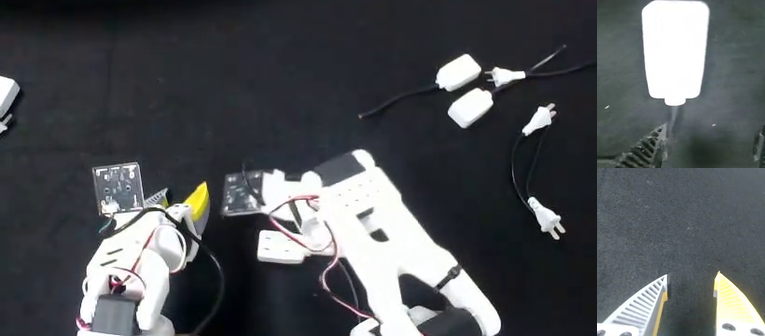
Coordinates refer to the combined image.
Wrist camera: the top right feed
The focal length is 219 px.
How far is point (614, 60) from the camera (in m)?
0.13
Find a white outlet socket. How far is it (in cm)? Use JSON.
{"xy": [675, 49], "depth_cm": 11.4}
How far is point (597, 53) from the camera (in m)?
0.13
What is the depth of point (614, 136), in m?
0.16
